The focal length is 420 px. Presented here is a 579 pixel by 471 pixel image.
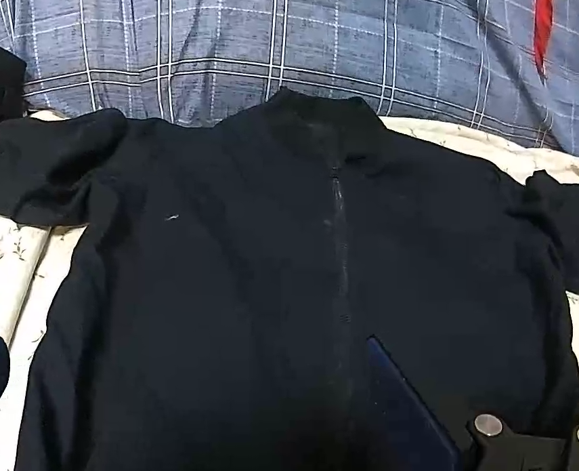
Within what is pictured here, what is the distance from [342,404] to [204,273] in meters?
0.14

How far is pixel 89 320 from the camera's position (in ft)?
0.84

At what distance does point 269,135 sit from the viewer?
47.4cm

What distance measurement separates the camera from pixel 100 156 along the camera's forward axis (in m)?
0.38

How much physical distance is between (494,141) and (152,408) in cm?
58.9

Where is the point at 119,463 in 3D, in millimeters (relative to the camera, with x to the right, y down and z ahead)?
(-96, 145, 215)

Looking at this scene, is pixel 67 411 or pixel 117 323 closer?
pixel 67 411

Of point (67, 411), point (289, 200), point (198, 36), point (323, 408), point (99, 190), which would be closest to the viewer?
point (67, 411)

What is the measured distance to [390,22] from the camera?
0.52 m

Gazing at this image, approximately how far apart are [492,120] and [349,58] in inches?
9.91

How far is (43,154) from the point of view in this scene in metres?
0.34

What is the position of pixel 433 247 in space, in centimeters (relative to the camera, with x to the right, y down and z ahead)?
(14.0, 1.3, 38.5)

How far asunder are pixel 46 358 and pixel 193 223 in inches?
6.78

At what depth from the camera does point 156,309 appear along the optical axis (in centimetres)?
29.0

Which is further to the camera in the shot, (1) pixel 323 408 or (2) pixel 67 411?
(1) pixel 323 408

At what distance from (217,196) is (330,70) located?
261 mm

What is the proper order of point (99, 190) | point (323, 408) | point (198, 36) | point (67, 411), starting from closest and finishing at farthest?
point (67, 411)
point (323, 408)
point (99, 190)
point (198, 36)

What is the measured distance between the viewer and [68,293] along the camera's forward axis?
0.850 feet

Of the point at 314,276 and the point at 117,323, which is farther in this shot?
the point at 314,276

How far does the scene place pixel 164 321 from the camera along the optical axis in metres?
0.28

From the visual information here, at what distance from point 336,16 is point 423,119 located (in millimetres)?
189

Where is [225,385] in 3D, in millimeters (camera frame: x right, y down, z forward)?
(-39, 100, 265)

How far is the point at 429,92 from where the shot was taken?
1.820ft
